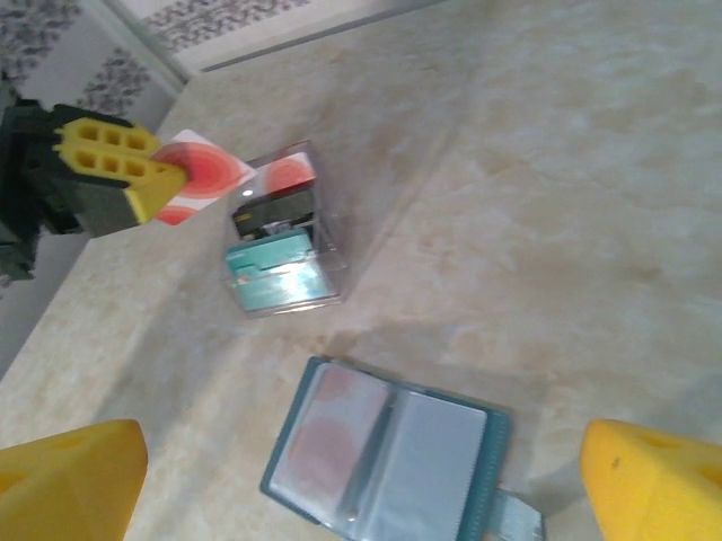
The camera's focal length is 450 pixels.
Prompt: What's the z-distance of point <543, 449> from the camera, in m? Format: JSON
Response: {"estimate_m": 0.248}

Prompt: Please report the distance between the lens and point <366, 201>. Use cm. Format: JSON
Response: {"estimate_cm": 41.5}

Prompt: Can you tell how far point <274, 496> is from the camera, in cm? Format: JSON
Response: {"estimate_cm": 31.0}

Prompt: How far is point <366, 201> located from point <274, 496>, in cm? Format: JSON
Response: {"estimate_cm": 25.7}

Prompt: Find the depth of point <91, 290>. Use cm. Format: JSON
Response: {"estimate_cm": 59.2}

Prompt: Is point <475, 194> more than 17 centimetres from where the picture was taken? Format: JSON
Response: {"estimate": true}

